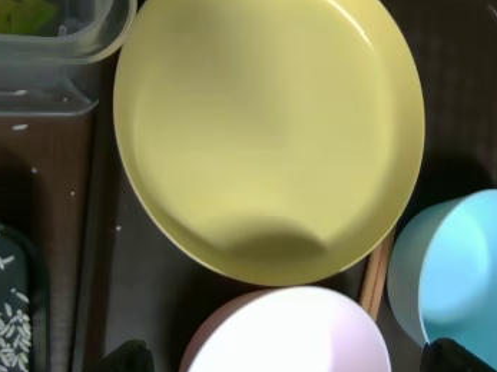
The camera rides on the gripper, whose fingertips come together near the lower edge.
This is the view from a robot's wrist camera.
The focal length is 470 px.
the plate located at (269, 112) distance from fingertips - 194 mm
